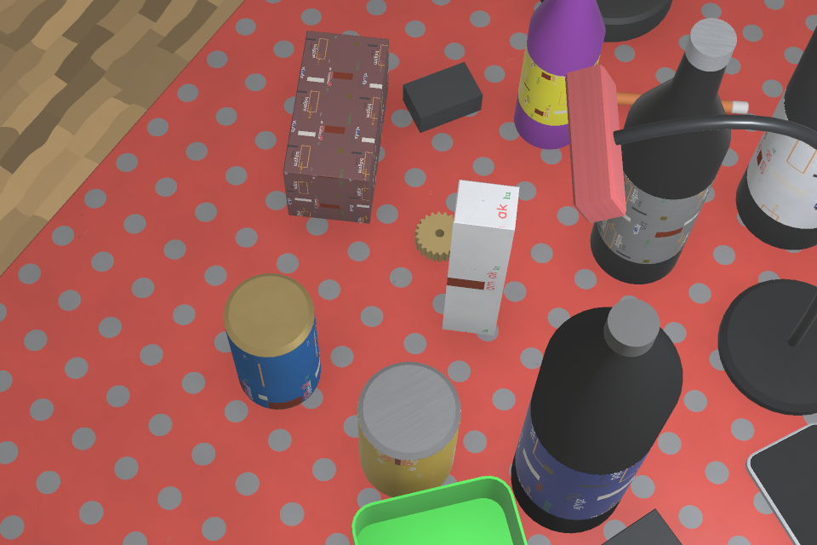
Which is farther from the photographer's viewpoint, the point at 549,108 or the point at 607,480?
the point at 549,108

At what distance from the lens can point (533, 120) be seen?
116.0 centimetres

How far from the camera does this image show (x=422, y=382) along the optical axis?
98.2 cm

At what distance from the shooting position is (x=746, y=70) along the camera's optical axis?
1.230 meters

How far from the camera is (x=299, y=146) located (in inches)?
43.36

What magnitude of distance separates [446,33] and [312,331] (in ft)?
1.216

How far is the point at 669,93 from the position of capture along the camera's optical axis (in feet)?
3.084

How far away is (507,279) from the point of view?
113.9 cm

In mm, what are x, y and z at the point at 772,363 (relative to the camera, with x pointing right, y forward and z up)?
(290, 1092, -72)

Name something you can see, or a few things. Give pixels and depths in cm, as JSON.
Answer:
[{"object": "bottle", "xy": [594, 415], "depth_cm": 83.1}]

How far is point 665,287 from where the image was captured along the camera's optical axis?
1.138 m

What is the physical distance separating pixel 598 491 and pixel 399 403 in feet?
0.500

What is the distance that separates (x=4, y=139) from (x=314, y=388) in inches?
42.28

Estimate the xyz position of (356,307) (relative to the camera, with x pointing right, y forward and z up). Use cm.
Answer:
(-4.3, 112.5, -2.9)

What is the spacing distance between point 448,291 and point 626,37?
1.096 feet

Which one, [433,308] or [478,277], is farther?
[433,308]

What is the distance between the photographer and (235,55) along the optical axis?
1227 millimetres
